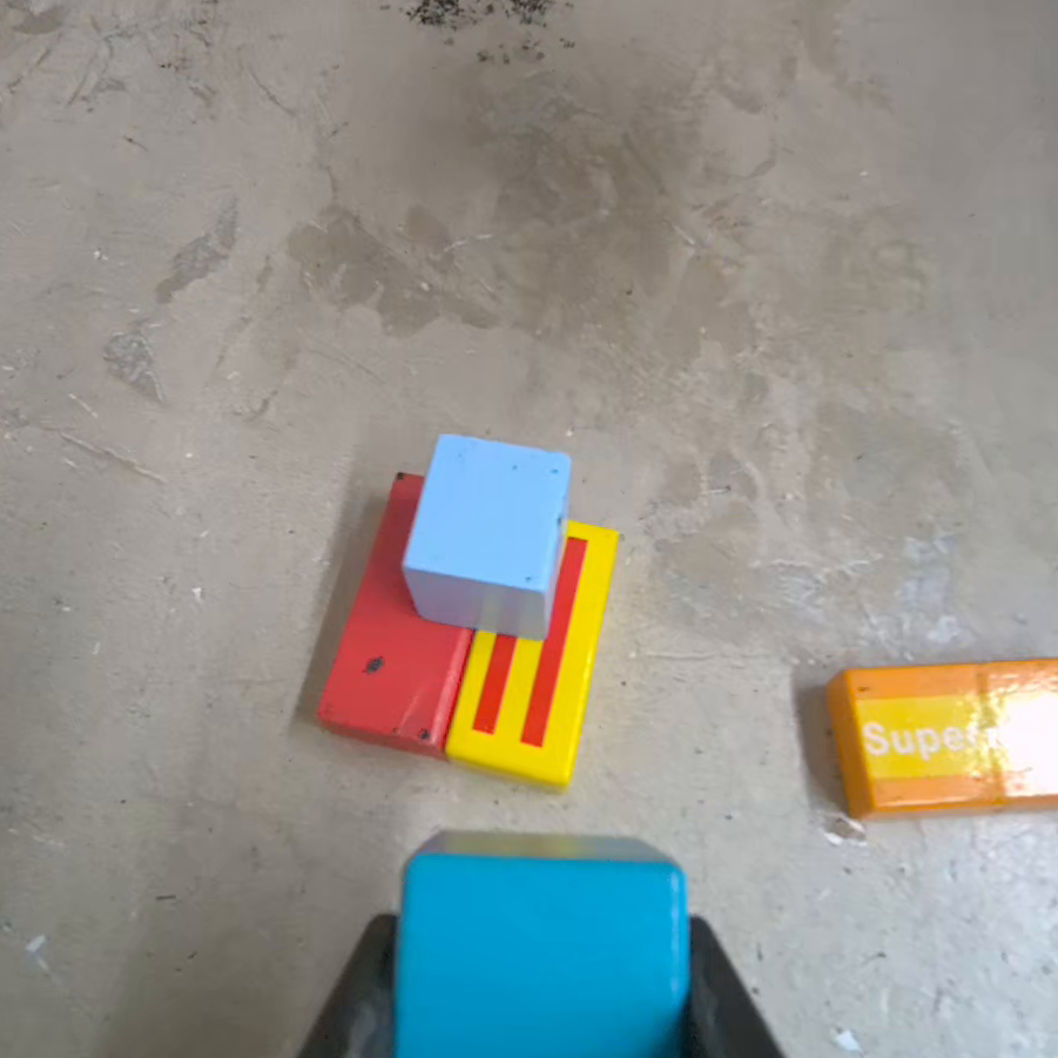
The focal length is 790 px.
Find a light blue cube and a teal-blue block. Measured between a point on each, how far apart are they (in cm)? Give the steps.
Light blue cube: pixel (482, 559), depth ≈ 15.6 cm
Teal-blue block: pixel (544, 925), depth ≈ 7.8 cm
Difference in the image plane ≈ 3.2 cm
Depth difference = 15.6 - 7.8 = 7.8 cm
Distance = √(difference in the image plane² + depth difference²) = √(3.2² + 7.8²) = 8.4 cm
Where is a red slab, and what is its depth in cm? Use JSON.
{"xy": [395, 676], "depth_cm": 17.7}
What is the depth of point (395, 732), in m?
0.172
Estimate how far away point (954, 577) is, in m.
0.199
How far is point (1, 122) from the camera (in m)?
0.282
